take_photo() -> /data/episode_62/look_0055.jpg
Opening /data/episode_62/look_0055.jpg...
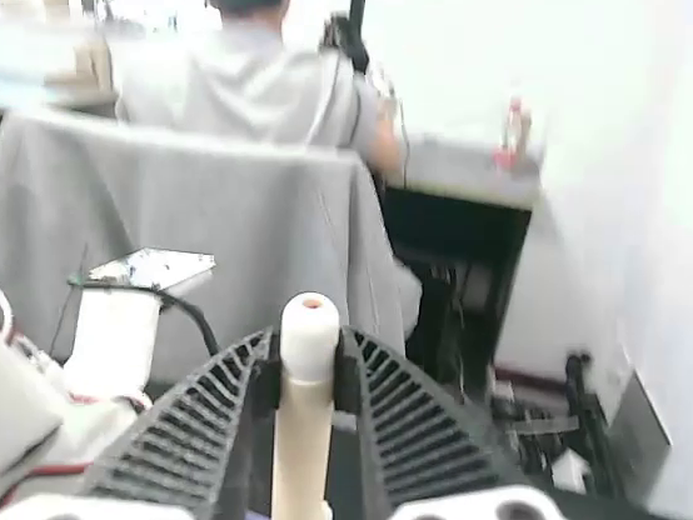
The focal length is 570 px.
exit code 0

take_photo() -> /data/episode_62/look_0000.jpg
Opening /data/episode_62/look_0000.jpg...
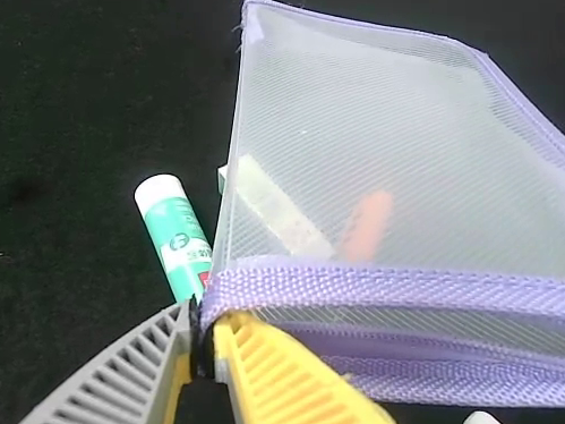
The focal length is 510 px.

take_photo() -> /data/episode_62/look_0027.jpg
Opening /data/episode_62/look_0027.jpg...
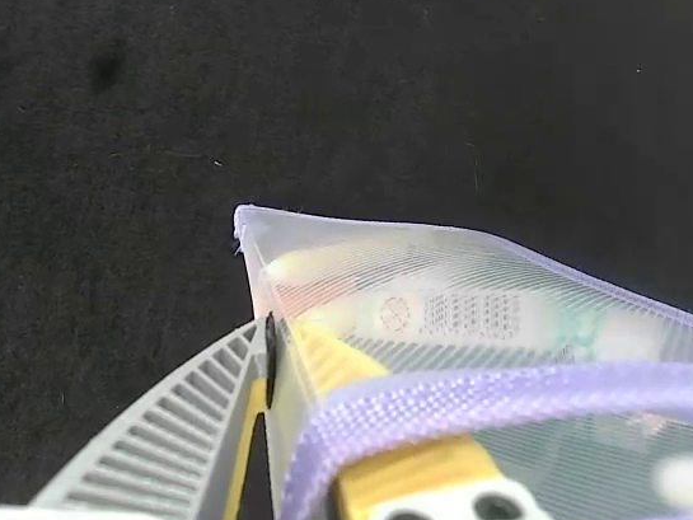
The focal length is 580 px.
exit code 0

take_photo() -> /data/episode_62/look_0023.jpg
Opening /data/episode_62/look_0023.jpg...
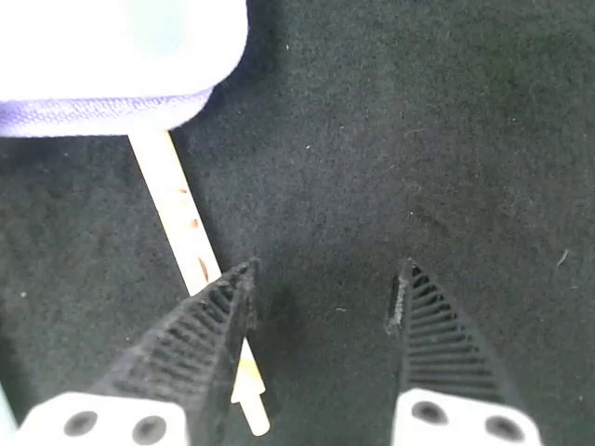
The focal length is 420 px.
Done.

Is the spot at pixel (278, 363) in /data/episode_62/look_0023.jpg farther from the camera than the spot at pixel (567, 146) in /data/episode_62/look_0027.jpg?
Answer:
No.
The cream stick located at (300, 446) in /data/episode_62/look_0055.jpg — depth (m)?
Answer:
0.14m.
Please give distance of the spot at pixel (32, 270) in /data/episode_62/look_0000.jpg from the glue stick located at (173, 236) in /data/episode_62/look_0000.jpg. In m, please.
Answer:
0.06m.
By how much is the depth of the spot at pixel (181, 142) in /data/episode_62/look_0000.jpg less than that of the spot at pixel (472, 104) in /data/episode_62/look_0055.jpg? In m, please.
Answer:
1.43m.
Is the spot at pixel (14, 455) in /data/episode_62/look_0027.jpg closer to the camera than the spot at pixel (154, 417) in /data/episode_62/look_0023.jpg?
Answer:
No.
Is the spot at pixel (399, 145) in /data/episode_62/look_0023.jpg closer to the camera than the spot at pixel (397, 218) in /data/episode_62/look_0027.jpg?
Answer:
Yes.
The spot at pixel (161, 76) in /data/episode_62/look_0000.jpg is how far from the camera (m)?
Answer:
0.27m.
